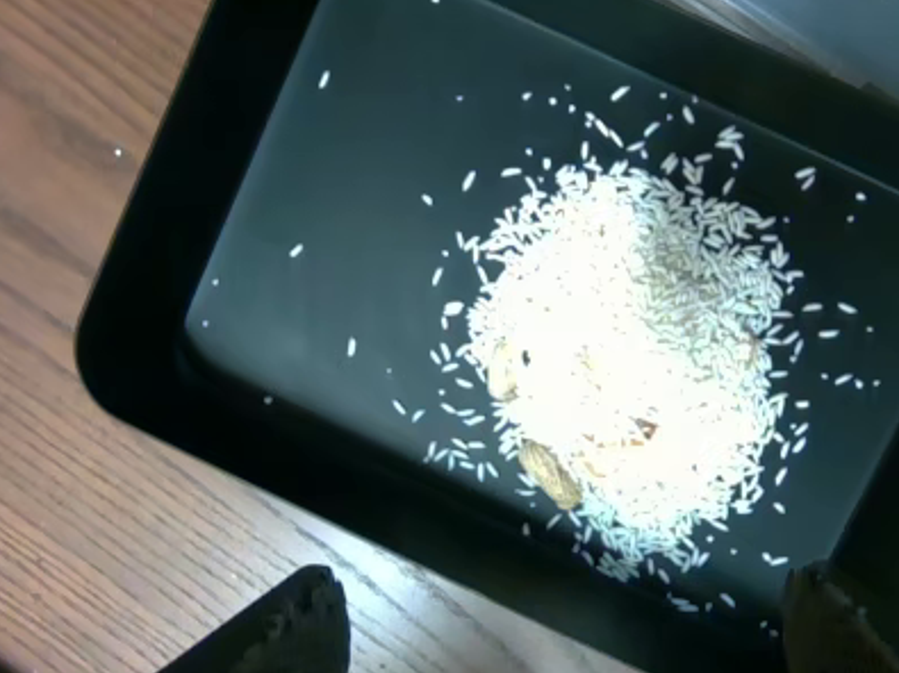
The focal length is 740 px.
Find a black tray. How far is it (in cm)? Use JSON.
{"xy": [454, 21], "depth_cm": 25.8}
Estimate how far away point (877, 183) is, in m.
0.253
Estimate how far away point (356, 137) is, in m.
0.262
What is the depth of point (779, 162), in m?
0.255
